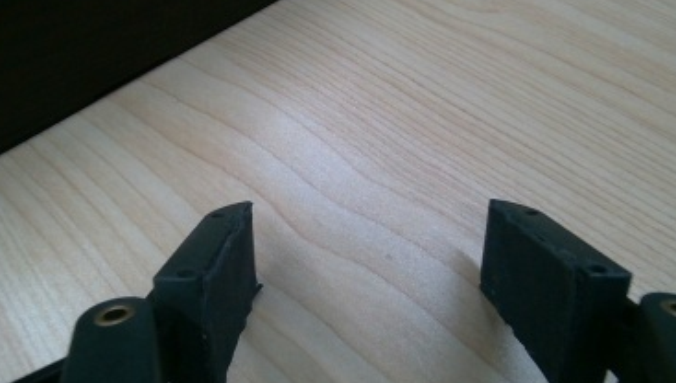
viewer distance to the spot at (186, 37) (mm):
151
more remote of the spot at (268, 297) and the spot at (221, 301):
spot at (268, 297)
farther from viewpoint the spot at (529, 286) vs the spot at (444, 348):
spot at (444, 348)
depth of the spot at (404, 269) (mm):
108
